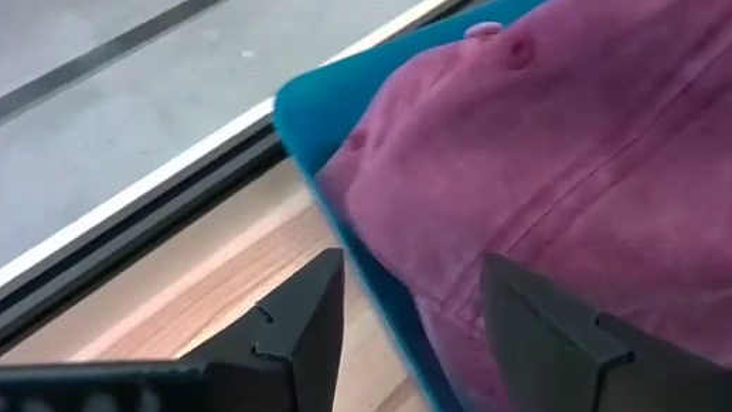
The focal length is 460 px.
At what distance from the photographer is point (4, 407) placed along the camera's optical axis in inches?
1.47

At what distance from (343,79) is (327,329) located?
183 millimetres

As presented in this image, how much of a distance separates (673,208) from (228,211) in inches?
8.54

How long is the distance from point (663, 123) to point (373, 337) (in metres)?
0.163

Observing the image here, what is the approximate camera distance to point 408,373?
0.759ft

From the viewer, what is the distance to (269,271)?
253 millimetres

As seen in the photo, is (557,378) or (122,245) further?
(122,245)

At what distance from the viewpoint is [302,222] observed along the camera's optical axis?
0.870ft

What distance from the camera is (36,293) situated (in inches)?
9.36

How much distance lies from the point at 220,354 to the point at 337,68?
20.1 cm

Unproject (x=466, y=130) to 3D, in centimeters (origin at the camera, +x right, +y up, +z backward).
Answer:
(3.5, 2.6, -15.7)

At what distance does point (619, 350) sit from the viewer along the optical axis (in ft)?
0.205

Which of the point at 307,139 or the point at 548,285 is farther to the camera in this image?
the point at 307,139

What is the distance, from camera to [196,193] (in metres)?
0.263

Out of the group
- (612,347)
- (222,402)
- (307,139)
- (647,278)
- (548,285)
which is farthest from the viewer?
(307,139)

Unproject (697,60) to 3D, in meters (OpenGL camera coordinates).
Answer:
(0.100, 0.044, -0.133)

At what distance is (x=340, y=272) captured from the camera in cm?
9.4

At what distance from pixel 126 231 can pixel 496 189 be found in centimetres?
20.1

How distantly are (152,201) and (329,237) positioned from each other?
10.2 centimetres

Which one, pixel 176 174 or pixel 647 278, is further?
pixel 176 174

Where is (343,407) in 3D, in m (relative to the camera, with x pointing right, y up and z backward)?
(-0.011, -0.097, -0.226)

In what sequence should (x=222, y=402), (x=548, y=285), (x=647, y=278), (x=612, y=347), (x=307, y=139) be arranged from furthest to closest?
1. (x=307, y=139)
2. (x=647, y=278)
3. (x=548, y=285)
4. (x=612, y=347)
5. (x=222, y=402)

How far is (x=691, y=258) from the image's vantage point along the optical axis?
0.423ft
